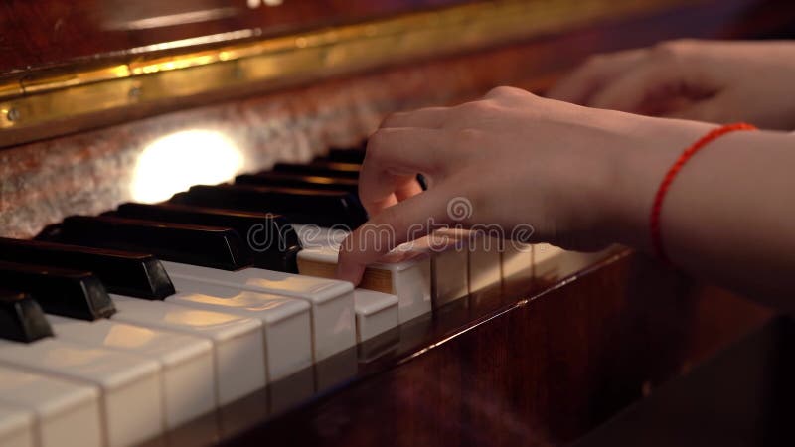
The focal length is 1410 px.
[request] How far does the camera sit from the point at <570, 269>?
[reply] 542 mm
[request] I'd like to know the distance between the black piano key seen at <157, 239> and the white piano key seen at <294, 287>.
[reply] 75 mm
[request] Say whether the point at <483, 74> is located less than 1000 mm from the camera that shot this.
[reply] Yes
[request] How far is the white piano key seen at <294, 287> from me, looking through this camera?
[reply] 462 mm
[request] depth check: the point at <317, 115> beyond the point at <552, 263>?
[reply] Yes
